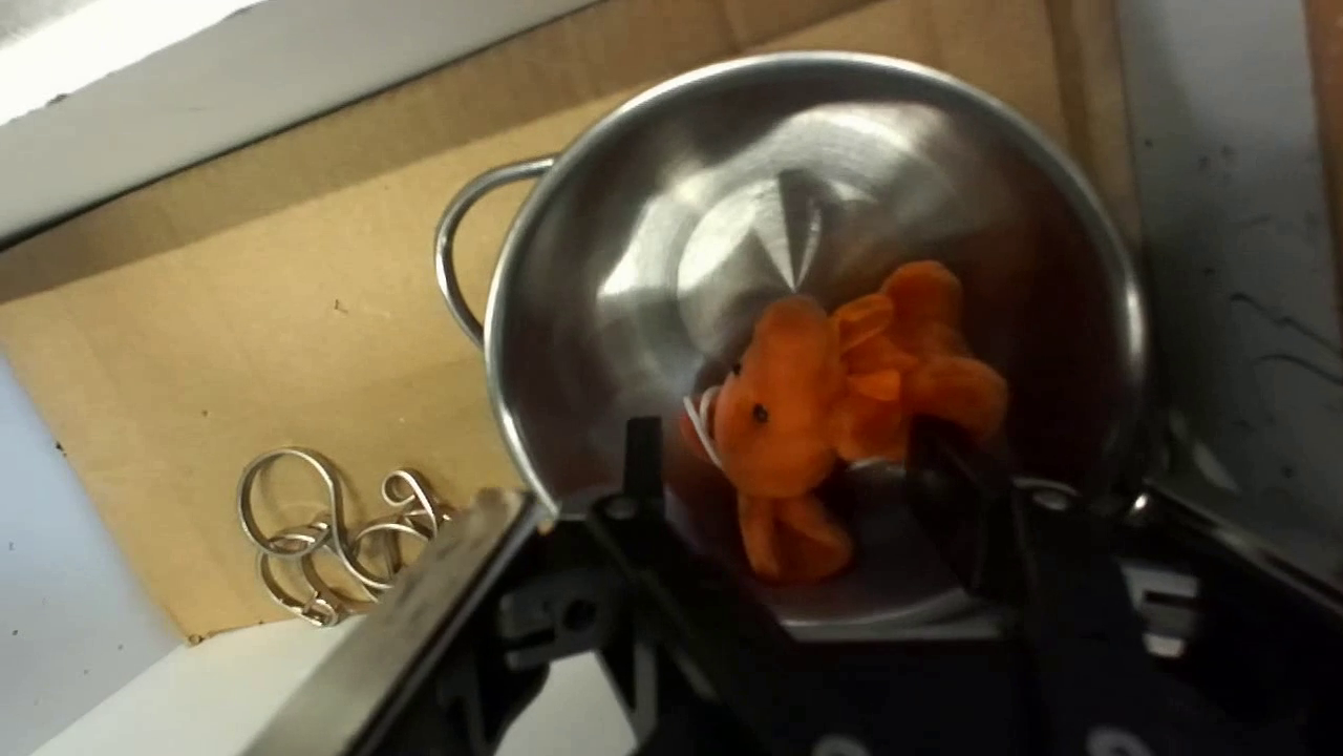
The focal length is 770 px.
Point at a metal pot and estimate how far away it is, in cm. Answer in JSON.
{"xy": [800, 169], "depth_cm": 16.8}
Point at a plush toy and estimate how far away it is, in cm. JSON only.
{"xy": [869, 365], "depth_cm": 15.7}
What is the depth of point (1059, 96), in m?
0.161
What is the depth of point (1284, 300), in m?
0.110
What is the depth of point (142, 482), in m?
0.262
